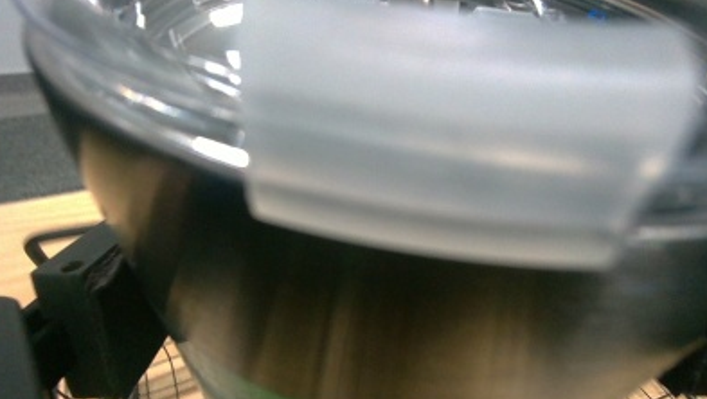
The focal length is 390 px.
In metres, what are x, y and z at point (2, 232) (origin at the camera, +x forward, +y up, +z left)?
(0.258, -0.022, 0.231)

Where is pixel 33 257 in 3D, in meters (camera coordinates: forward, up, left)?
(0.248, -0.037, 0.203)

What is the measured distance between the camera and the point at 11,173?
1.082 metres

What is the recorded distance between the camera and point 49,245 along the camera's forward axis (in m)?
0.256

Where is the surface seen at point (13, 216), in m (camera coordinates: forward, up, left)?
(0.268, -0.012, 0.232)

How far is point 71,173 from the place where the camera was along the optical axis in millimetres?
1107

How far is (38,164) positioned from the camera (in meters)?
1.116

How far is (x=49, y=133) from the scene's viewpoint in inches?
47.14

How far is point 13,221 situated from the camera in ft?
0.869

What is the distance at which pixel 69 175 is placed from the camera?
1103mm

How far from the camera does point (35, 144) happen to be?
116.1 centimetres

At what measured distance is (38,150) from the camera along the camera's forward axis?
1.149 m
